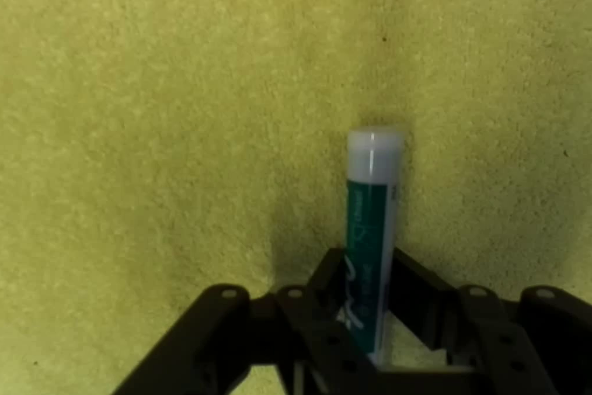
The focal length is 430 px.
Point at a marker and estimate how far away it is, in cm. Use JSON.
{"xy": [365, 222], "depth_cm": 15.0}
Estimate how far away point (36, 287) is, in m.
0.176
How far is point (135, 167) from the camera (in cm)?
16.2
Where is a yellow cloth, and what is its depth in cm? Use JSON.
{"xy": [143, 175], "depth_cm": 16.3}
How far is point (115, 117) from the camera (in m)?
0.156
